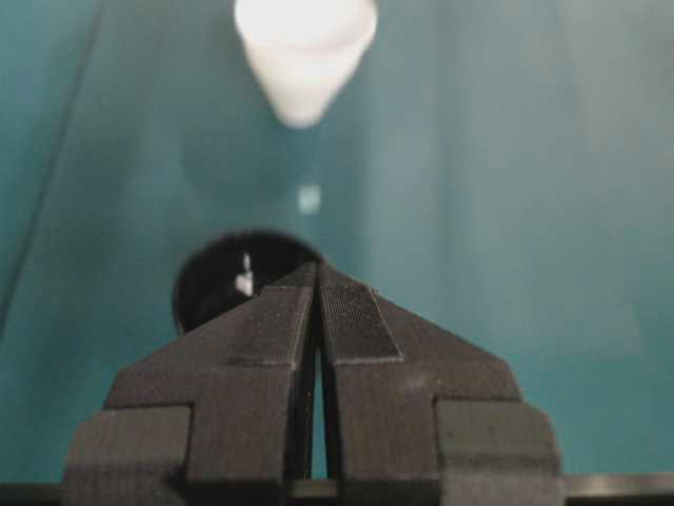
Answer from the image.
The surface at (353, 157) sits 16 inches from the camera.
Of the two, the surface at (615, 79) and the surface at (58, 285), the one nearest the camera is the surface at (58, 285).
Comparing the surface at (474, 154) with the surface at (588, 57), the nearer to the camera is the surface at (474, 154).
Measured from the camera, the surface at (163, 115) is 16 inches away.
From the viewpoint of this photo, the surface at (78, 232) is 14 inches away.
